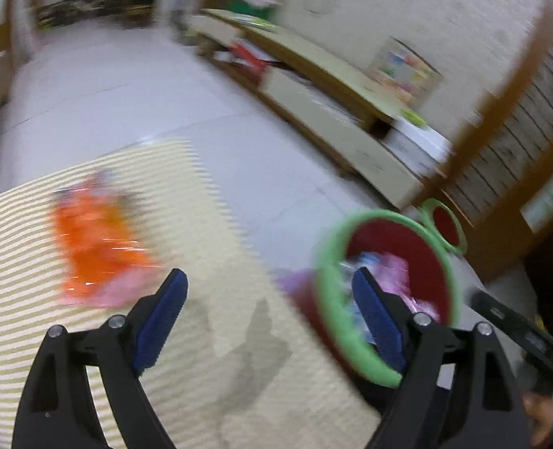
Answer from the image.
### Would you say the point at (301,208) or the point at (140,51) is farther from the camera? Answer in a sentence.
The more distant is the point at (140,51).

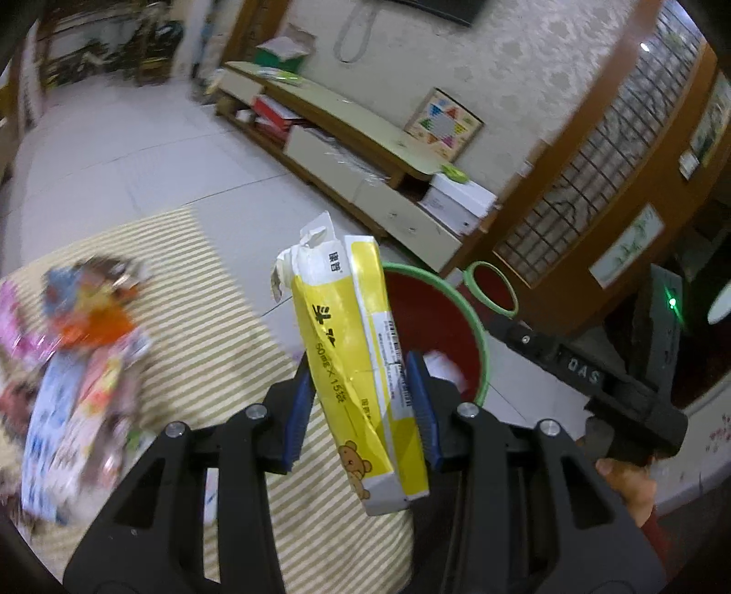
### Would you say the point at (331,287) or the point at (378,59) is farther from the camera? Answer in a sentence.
The more distant is the point at (378,59).

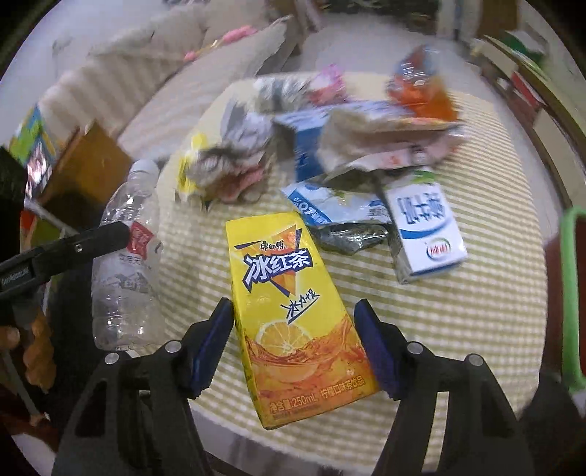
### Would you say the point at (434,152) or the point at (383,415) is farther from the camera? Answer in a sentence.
The more distant is the point at (434,152).

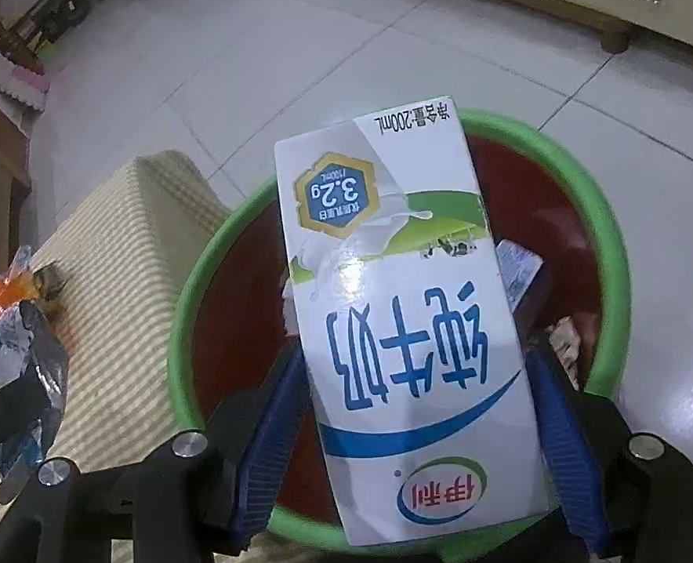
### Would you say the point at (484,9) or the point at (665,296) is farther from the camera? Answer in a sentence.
The more distant is the point at (484,9).

